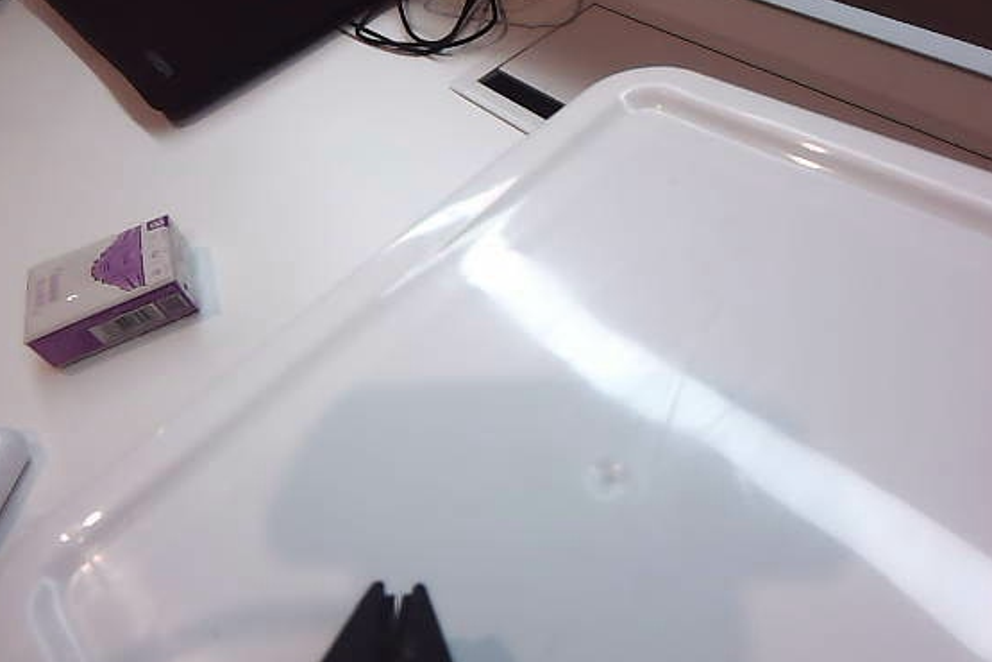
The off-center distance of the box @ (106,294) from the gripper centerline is 17.3 cm left.
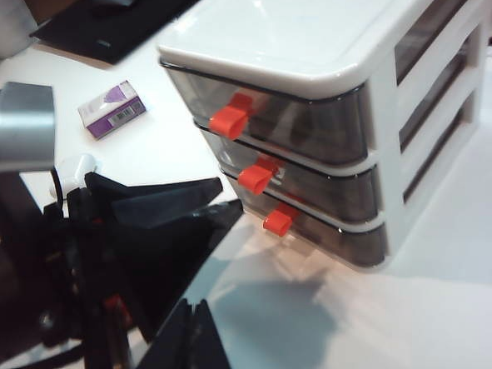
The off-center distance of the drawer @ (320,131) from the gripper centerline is 4.8 cm right.
